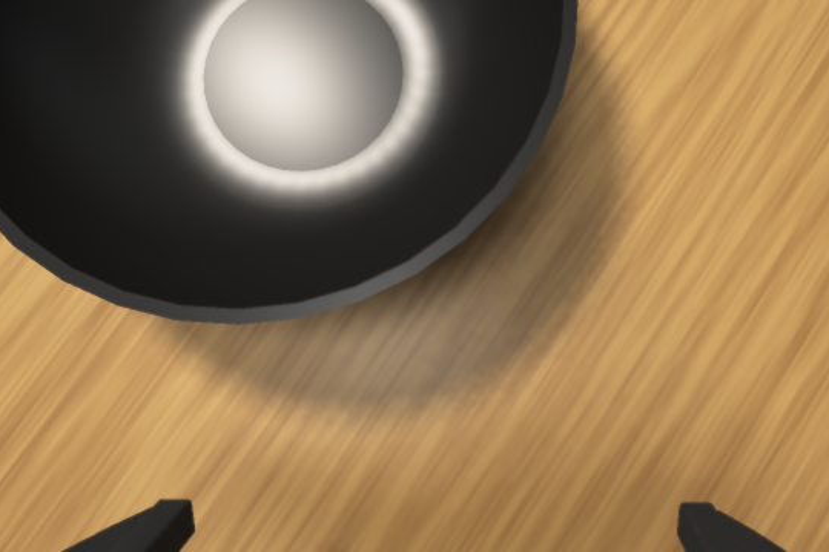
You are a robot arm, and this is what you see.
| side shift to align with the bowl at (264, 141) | 5.0 cm to the left |
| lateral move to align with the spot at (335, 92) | 3.2 cm to the left |
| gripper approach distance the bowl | 6.4 cm |
